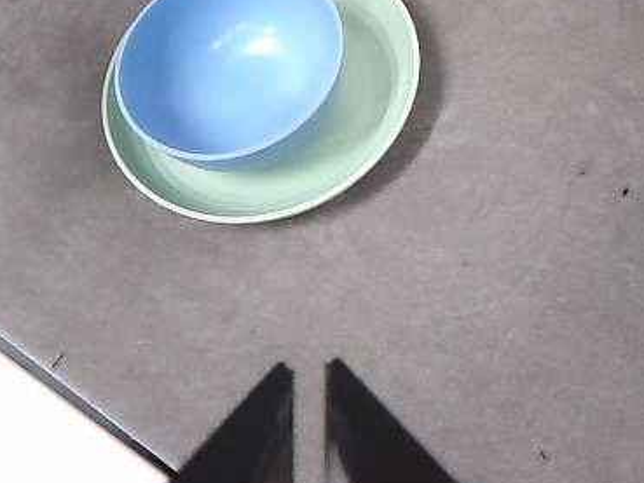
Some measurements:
* **depth of the spot at <215, 63> (m):** 0.494
* **the spot at <294, 72> depth (from camera) (m):** 0.481
* **distance from the spot at <470, 297> to the spot at <294, 72> (m):** 0.176
* **nearer item, the spot at <470, 297> vs the spot at <273, 81>:** spot at <470, 297>
* **the spot at <339, 136> camera range (m):** 0.465
* **camera-to-spot at <625, 227> distance (m):** 0.421
* **Euclidean the spot at <625, 227>–the spot at <273, 81> (m):** 0.222
